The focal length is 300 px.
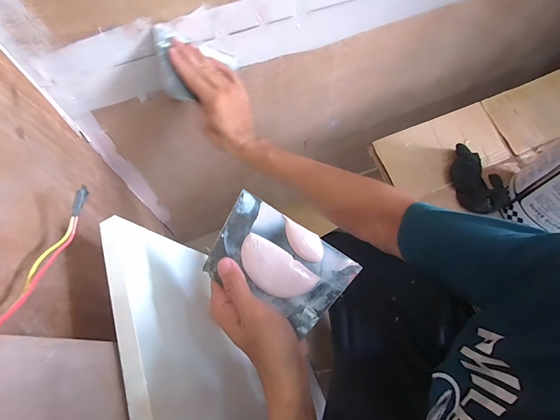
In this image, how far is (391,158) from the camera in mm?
588

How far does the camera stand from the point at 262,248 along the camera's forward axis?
0.29 m

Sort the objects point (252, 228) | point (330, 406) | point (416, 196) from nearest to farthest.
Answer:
point (252, 228) → point (330, 406) → point (416, 196)

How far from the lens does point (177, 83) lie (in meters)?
0.41

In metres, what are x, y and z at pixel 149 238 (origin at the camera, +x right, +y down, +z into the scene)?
(-0.153, 0.033, 0.348)

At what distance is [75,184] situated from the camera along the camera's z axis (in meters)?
0.40

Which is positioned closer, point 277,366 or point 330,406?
point 277,366

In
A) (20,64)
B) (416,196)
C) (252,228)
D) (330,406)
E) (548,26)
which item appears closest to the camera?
(252,228)

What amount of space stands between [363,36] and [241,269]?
19.96 inches

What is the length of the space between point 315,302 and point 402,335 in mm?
314

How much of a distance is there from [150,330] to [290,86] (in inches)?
19.79

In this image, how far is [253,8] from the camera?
0.43 m

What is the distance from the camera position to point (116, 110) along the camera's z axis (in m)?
0.48

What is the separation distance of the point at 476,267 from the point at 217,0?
0.46 metres

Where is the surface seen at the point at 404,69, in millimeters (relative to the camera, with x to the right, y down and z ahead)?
(284, -321, 675)

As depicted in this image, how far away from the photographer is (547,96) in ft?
2.24

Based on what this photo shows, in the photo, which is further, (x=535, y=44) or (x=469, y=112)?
(x=535, y=44)

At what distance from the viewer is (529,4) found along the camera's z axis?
0.68 m

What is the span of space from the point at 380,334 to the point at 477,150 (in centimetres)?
43.2

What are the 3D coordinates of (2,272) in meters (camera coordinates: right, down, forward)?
(-0.213, 0.048, 0.227)

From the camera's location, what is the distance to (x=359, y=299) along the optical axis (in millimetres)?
558

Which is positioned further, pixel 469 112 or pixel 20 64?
pixel 469 112

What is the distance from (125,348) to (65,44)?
0.37 meters
